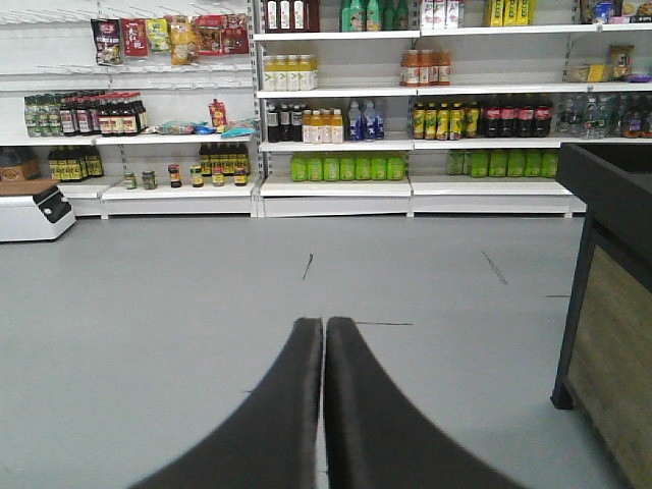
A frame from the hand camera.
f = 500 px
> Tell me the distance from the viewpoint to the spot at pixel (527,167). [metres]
3.0 m
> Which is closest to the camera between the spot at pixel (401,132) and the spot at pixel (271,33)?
the spot at pixel (271,33)
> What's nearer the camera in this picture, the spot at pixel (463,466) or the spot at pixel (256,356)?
the spot at pixel (463,466)
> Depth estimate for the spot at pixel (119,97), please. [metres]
3.0 m
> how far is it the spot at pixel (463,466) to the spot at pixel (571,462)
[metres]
1.4 m
